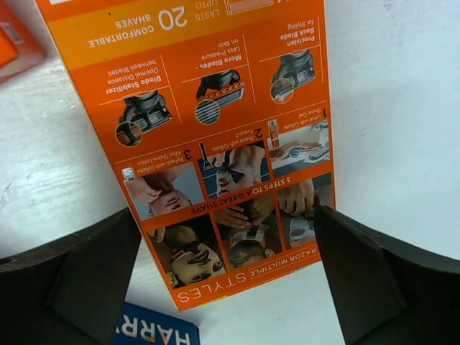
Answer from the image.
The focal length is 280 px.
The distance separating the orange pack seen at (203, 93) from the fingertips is 6.3 cm.
